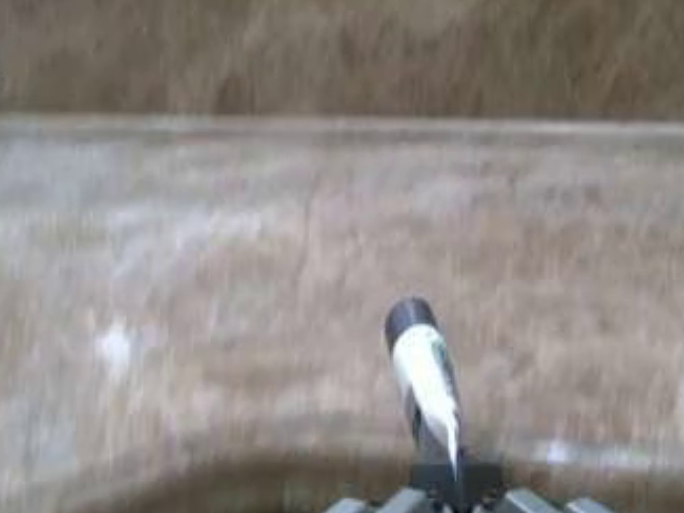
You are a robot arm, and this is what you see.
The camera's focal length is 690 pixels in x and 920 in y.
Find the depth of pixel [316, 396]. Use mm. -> 358 mm
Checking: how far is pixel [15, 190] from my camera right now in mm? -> 616 mm
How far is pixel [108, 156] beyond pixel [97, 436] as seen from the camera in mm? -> 316 mm
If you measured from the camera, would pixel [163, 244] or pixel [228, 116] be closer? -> Pixel [163, 244]
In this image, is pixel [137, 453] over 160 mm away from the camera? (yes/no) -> Yes
